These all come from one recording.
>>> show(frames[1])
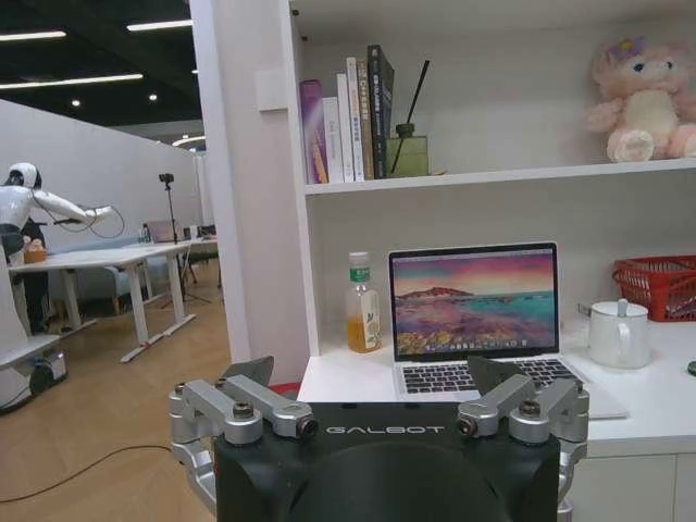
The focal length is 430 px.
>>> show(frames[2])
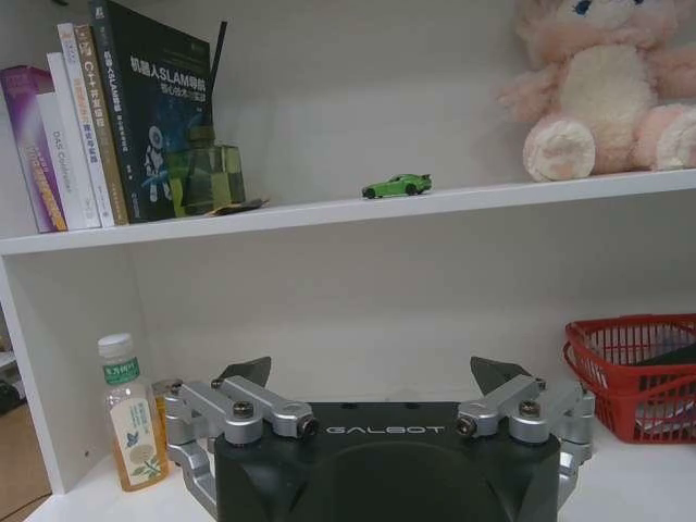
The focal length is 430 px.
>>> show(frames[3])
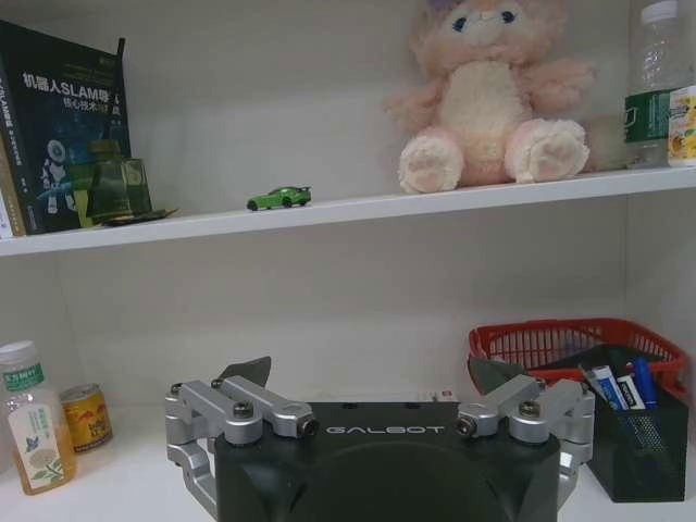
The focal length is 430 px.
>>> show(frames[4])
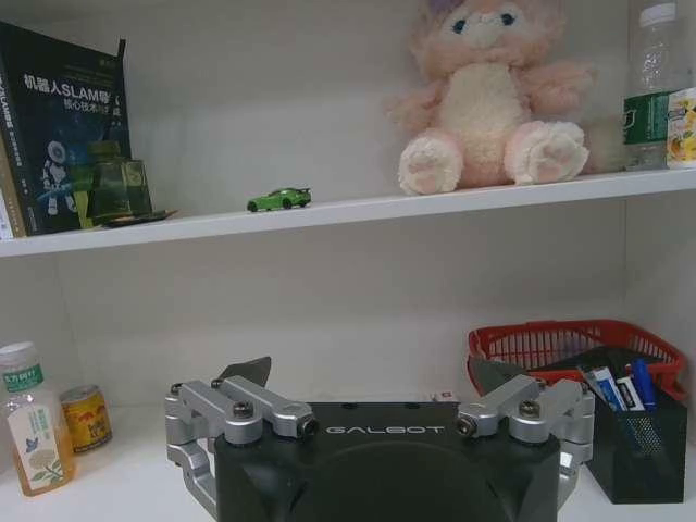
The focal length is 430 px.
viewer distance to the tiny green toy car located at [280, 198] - 50.6 cm.
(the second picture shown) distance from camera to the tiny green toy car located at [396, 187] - 48.9 cm.
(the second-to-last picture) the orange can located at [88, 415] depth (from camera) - 65.4 cm.
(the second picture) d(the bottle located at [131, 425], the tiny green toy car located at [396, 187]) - 44.9 cm.
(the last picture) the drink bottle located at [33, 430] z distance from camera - 56.1 cm.
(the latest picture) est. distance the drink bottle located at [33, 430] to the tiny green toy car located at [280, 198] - 45.3 cm.
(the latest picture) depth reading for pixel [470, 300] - 69.9 cm.
